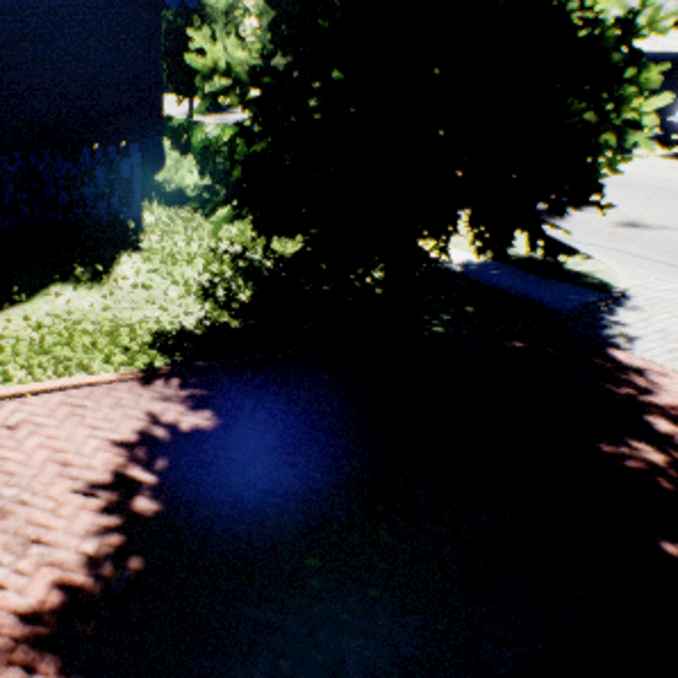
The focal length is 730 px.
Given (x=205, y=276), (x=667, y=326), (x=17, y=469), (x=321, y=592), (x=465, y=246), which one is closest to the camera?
(x=321, y=592)

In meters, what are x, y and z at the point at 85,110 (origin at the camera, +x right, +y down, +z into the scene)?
(-4.90, -4.40, 13.09)

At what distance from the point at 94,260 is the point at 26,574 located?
21.5ft

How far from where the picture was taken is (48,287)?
959cm

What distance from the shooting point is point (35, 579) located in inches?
179

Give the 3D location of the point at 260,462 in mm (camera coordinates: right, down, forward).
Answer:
(-748, 1081, 6448)

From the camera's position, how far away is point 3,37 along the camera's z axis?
11755mm

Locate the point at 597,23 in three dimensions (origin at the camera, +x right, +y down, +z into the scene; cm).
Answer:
(285, -366, 898)

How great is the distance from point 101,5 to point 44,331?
7.34 m

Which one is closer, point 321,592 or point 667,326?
point 321,592

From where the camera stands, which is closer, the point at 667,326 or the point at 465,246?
the point at 667,326

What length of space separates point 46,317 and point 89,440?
3.48 m

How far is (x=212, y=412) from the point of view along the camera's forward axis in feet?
23.7

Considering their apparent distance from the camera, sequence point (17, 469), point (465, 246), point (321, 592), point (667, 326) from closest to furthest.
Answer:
point (321, 592)
point (17, 469)
point (667, 326)
point (465, 246)

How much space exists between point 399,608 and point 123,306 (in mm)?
6359

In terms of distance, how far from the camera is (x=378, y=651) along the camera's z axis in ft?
15.1

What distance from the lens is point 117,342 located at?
863cm

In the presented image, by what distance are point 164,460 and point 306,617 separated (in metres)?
2.06

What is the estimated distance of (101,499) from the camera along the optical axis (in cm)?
550

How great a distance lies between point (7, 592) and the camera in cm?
439

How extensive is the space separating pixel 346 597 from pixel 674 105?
36438 millimetres

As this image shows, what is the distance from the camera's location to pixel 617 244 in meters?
16.6

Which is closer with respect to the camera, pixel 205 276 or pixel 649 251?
pixel 205 276
